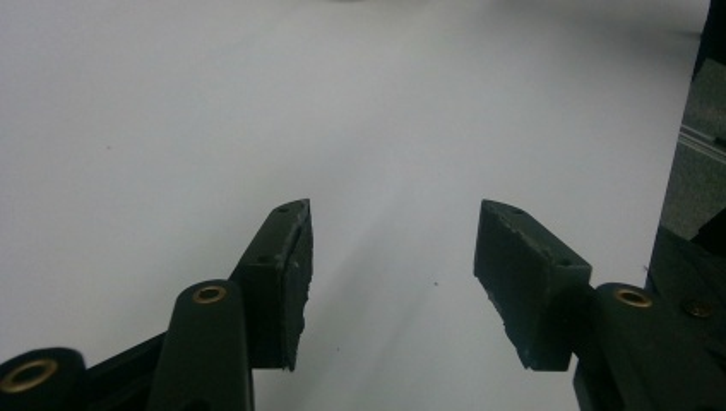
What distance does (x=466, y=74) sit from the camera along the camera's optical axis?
0.279 m

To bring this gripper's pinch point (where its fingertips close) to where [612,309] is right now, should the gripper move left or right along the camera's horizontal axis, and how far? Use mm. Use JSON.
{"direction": "right", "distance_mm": 33}

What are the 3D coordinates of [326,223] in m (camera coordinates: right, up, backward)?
(-0.021, -0.010, -0.209)

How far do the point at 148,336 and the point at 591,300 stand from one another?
18.2 cm

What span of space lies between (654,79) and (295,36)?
287 millimetres

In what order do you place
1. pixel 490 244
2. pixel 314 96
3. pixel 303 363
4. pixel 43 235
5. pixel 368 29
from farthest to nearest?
1. pixel 368 29
2. pixel 314 96
3. pixel 43 235
4. pixel 303 363
5. pixel 490 244

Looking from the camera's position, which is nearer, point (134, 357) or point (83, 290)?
point (134, 357)

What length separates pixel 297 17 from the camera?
29.4cm

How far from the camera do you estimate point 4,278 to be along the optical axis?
0.181m

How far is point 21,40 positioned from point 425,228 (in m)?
0.307

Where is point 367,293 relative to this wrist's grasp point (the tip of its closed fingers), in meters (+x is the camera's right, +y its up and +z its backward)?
(-0.008, -0.038, -0.078)

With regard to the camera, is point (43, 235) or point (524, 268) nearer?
point (524, 268)

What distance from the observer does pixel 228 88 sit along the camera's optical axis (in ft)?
0.829

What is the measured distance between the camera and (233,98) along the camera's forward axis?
0.815 feet

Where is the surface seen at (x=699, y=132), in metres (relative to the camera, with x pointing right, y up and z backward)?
(1.025, 0.223, -1.126)

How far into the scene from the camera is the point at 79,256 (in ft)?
0.619

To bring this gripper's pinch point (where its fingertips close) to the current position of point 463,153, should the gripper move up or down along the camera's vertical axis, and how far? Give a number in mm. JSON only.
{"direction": "up", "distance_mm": 42}

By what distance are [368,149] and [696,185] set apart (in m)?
1.214

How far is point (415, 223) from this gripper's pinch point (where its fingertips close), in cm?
10.2

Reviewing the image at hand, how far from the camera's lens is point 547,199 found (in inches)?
9.03

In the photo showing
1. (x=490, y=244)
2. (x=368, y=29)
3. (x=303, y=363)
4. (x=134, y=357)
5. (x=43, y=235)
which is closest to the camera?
(x=134, y=357)

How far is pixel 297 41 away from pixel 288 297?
253 millimetres

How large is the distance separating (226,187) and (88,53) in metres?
0.154

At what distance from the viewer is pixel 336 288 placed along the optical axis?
0.191 metres

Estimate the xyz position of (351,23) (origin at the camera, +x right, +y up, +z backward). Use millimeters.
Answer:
(-9, 146, -297)

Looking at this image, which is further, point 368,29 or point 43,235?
point 368,29

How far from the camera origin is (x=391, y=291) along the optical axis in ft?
0.632
